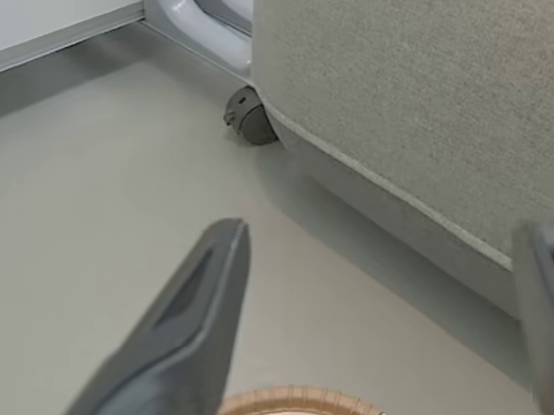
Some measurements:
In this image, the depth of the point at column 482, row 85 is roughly 0.36 m.
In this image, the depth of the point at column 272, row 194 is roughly 0.62 m.
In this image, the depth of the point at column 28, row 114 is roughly 0.69 m.
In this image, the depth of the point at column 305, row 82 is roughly 0.47 m.
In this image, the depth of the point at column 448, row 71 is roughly 0.37 m.
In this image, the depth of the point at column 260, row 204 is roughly 0.60 m.
